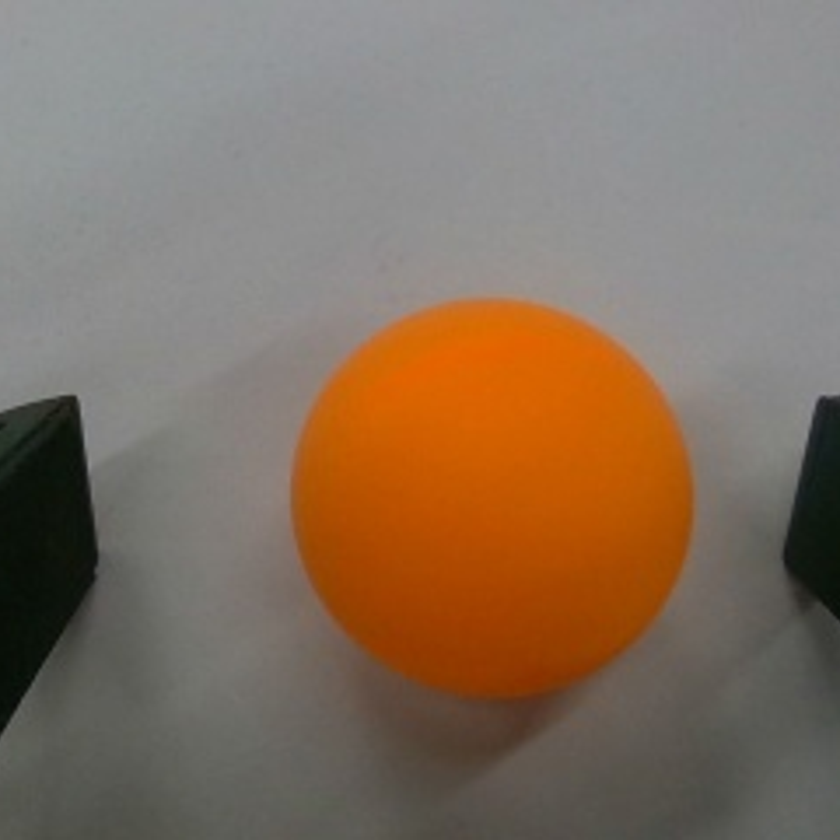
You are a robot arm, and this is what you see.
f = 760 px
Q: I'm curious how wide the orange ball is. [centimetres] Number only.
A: 3.8
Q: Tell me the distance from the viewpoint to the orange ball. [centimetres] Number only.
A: 6.6
